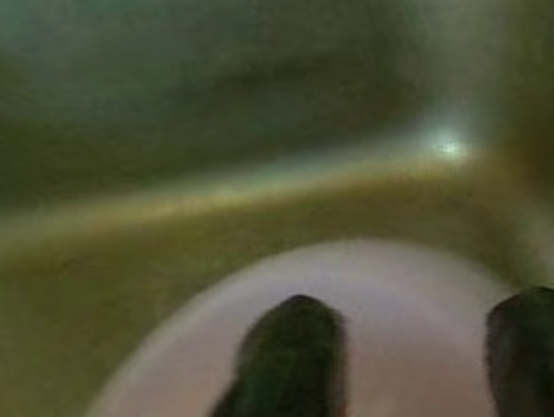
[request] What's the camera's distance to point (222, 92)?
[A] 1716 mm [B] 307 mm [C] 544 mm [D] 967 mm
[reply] B
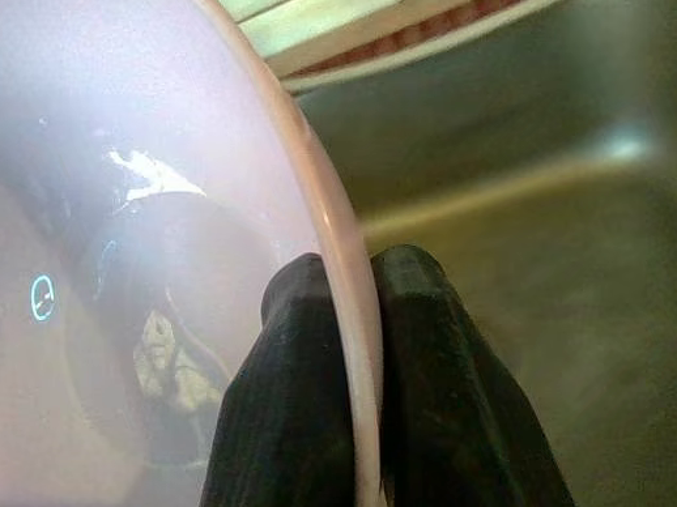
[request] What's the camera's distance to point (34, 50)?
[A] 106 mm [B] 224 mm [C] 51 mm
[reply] A
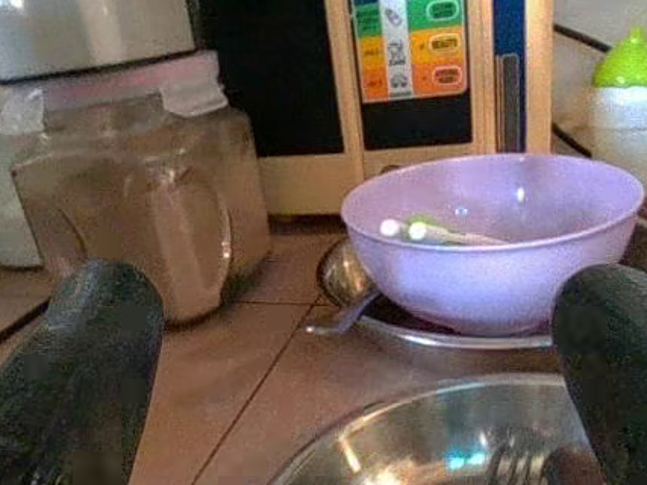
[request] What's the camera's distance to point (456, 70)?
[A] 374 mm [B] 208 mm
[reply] A
